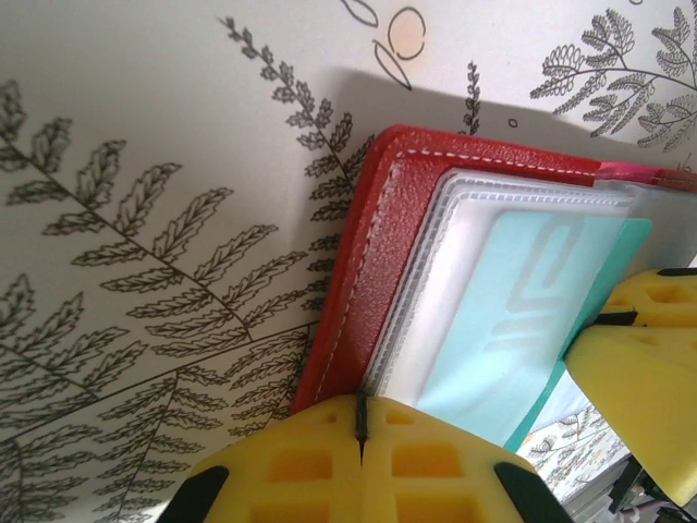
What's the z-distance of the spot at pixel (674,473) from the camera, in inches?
About 3.8in.
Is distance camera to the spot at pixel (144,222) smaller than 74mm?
Yes.
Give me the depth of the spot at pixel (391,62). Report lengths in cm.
About 6.6cm.
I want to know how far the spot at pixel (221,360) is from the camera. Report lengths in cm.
About 7.4cm.
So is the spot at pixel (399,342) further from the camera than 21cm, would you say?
No.
